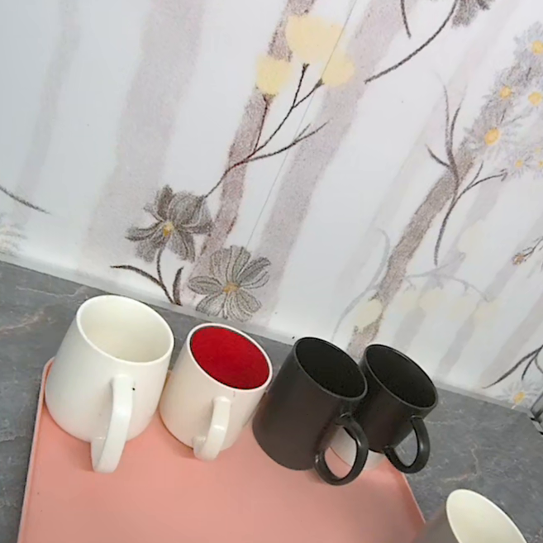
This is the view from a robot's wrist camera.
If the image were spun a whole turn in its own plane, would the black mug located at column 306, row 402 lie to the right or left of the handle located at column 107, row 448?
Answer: right
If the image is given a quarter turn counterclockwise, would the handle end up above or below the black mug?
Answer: below
